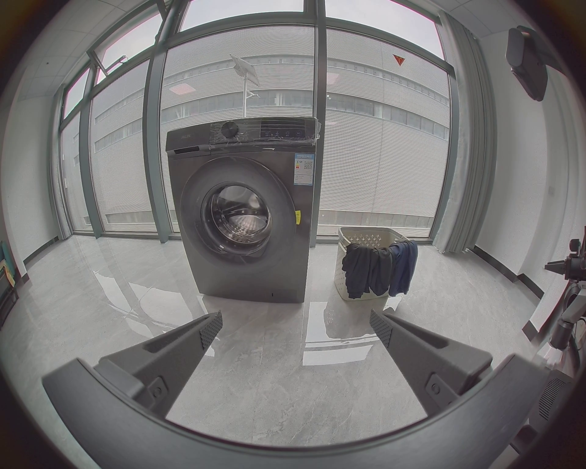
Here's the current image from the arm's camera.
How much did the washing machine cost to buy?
The photo can't tell us what the washing machine cost.
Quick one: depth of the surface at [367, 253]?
0.640 m
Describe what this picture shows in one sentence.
A fisheye view past two gripper jaws shows a dark front-loading washing machine and a basket of dark clothes on a shiny grey floor, in front of tall windows.
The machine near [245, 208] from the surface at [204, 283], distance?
0.482 m
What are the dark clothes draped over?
The rim of a light-coloured basket
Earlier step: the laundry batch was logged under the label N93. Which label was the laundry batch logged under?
The laundry batch was logged under the label N93.
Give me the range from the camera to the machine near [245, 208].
0.605 m
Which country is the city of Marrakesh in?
Morocco
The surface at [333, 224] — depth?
1.458 m
